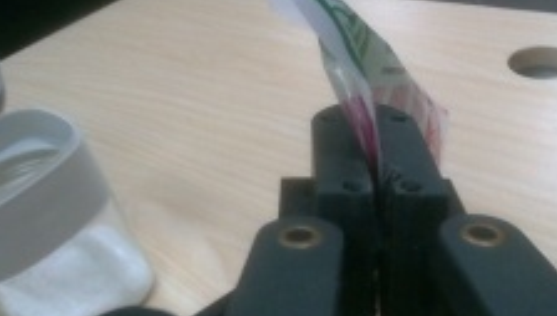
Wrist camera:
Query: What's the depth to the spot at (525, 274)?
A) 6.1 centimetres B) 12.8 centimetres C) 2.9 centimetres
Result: A)
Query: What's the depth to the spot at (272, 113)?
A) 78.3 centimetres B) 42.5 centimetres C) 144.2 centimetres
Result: B)
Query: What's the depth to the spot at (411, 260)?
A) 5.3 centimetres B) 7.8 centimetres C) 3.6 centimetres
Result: B)
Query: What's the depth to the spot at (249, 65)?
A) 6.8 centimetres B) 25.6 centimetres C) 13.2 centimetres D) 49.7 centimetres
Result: D)
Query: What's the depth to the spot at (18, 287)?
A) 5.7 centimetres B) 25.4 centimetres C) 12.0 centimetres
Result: B)
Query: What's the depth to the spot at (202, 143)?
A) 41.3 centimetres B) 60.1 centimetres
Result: A)
